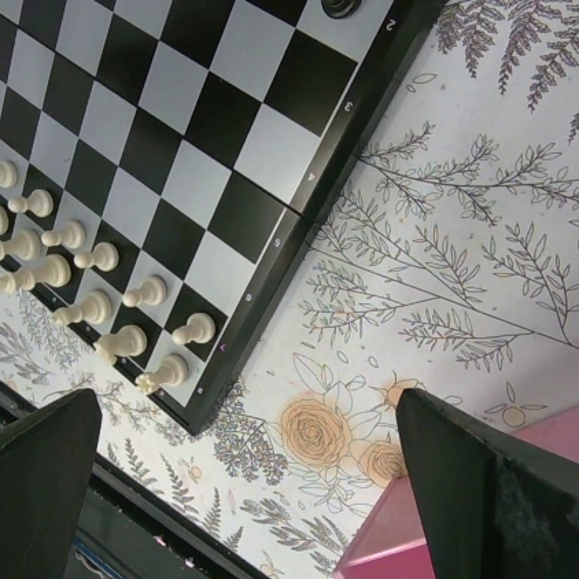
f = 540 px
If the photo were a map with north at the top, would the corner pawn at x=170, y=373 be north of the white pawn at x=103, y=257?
No.
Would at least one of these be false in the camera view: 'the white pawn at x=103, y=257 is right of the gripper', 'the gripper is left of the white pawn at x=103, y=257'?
Yes.
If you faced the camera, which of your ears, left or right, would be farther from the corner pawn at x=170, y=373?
Left.
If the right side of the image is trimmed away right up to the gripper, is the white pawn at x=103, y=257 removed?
No.
